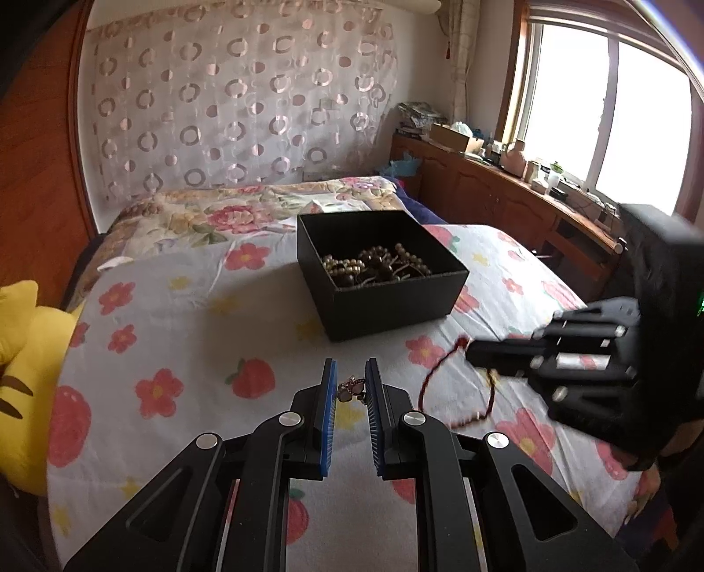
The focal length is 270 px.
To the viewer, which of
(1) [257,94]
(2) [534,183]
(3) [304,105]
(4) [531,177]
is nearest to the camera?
(2) [534,183]

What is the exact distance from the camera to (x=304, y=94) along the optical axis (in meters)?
1.501

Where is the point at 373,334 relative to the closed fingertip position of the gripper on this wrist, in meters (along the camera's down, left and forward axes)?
(-0.004, -0.019, 0.103)

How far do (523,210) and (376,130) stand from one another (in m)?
1.345

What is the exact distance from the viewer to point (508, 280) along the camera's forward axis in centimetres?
33.3

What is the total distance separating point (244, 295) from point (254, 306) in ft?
0.066

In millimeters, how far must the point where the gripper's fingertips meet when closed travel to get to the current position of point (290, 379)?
78

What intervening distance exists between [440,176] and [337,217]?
1.714 metres

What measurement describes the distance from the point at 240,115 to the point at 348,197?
1.114 m

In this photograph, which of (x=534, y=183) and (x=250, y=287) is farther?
(x=534, y=183)

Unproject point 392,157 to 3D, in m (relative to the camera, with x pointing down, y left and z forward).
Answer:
(-1.215, -0.348, 2.077)

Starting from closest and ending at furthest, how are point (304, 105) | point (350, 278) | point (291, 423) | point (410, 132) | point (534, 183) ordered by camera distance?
point (291, 423)
point (350, 278)
point (534, 183)
point (304, 105)
point (410, 132)

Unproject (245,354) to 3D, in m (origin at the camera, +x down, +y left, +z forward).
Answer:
(0.044, 0.084, 0.201)

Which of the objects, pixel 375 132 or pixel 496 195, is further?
pixel 375 132

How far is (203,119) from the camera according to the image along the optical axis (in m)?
1.322

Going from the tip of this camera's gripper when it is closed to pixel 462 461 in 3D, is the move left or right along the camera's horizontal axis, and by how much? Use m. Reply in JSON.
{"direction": "right", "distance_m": 0.032}

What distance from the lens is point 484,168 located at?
133.1cm

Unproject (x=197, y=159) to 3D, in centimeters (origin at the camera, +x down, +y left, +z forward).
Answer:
(-98.7, 108.6, 149.4)

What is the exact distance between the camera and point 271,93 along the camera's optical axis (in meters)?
1.411

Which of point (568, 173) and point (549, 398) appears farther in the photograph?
point (568, 173)

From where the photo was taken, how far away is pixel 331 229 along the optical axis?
0.286 metres

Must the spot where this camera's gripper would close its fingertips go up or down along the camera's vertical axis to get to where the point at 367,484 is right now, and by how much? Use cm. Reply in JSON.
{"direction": "down", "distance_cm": 7.9}

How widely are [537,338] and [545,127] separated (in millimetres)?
2102

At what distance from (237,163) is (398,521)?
2.088m

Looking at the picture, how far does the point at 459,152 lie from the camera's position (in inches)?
59.07

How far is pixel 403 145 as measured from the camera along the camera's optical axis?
1.917 meters

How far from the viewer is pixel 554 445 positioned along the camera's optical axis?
15.6 centimetres
